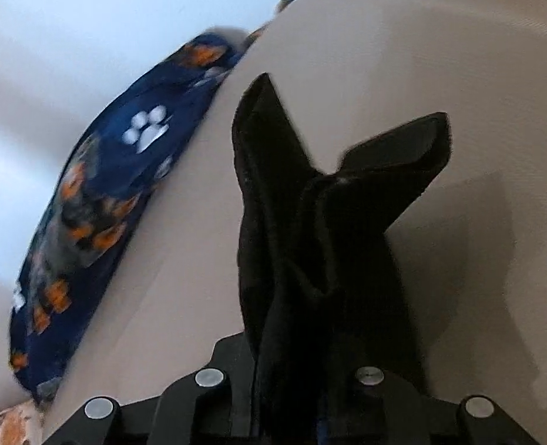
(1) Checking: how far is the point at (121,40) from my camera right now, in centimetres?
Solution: The depth is 50.9 cm.
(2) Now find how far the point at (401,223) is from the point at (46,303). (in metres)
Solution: About 0.644 m.
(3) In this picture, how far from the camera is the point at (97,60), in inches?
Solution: Around 20.3 in.
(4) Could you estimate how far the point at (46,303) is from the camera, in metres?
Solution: The camera is 0.568 m from the point at (46,303).
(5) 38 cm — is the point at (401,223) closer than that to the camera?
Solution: yep
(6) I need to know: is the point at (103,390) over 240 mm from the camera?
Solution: yep
